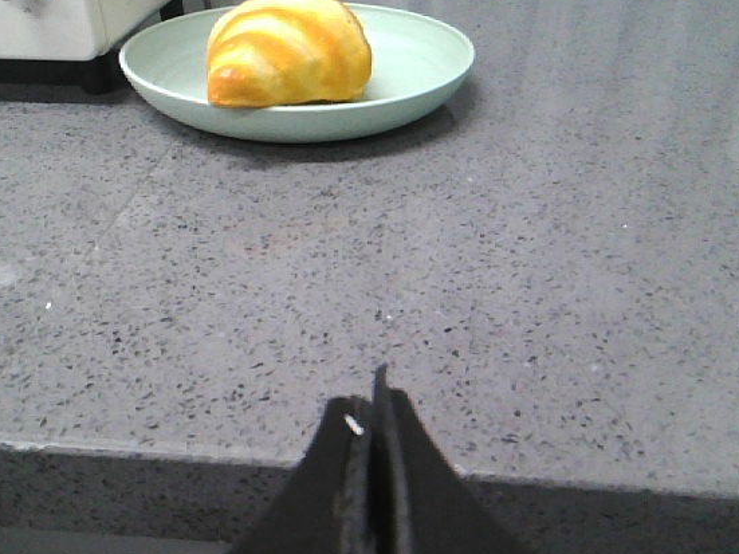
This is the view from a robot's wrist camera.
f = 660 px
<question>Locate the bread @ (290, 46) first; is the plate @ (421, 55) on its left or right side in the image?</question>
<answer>right</answer>
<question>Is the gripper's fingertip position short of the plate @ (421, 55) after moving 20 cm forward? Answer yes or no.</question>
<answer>yes</answer>
